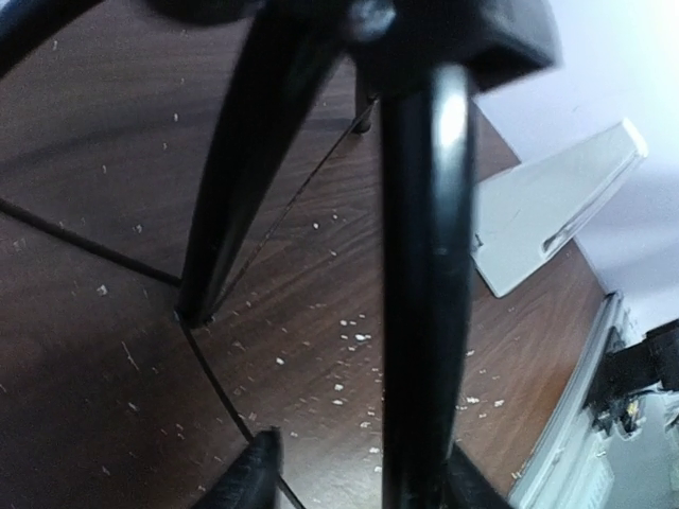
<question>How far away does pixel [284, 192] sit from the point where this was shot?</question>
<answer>about 27.3 centimetres</answer>
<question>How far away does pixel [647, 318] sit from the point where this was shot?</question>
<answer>about 49.5 centimetres</answer>
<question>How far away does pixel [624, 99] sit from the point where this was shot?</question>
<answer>about 42.4 centimetres</answer>
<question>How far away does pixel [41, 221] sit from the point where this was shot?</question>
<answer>about 16.8 centimetres</answer>
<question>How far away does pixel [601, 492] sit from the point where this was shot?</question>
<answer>about 28.3 centimetres</answer>
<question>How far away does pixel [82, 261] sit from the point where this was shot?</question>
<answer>about 17.4 centimetres</answer>
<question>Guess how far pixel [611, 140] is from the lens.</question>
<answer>about 22.3 centimetres</answer>
